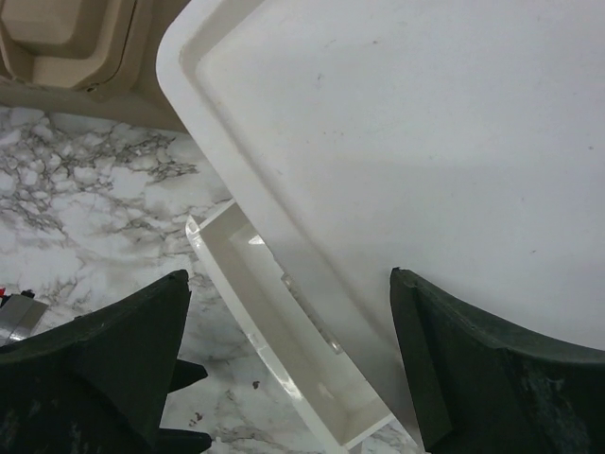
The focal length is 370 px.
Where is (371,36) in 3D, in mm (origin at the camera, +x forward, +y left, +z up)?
(169, -31, 89)

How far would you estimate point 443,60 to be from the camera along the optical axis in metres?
0.16

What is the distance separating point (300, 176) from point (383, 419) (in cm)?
23.7

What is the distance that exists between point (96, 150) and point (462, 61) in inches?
18.86

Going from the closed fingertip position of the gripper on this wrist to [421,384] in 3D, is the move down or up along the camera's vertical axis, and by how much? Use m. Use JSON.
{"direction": "down", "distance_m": 0.028}

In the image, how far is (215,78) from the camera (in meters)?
0.18

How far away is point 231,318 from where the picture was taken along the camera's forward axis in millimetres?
424

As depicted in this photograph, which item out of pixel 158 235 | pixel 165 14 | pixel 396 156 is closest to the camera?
pixel 396 156

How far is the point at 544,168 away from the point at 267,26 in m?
0.14

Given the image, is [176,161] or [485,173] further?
[176,161]

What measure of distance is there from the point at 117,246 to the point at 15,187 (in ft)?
0.63

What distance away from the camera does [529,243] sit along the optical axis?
0.14 meters

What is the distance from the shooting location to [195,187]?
1.479ft

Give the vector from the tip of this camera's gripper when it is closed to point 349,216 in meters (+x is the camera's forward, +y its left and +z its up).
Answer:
(0.008, -0.024, 0.025)

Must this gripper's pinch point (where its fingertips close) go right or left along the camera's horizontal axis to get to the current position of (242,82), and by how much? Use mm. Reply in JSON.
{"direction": "left", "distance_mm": 25}

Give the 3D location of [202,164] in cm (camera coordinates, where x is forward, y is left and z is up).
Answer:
(45.2, 12.5, 8.0)

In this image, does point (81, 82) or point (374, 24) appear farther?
point (81, 82)

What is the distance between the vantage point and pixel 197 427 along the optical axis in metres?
0.42

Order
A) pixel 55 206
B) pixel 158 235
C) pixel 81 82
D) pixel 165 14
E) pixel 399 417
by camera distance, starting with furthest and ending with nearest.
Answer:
pixel 55 206
pixel 158 235
pixel 165 14
pixel 81 82
pixel 399 417

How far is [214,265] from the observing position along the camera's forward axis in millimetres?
352

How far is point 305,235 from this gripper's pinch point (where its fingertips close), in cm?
2.0

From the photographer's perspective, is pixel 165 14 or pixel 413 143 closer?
pixel 413 143

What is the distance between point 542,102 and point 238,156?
0.13 meters

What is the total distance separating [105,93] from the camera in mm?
292

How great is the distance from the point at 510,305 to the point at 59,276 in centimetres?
52.8

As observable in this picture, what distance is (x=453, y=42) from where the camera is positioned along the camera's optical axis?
0.526 feet

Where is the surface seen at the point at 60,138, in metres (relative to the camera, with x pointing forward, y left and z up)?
(0.505, 0.337, 0.125)
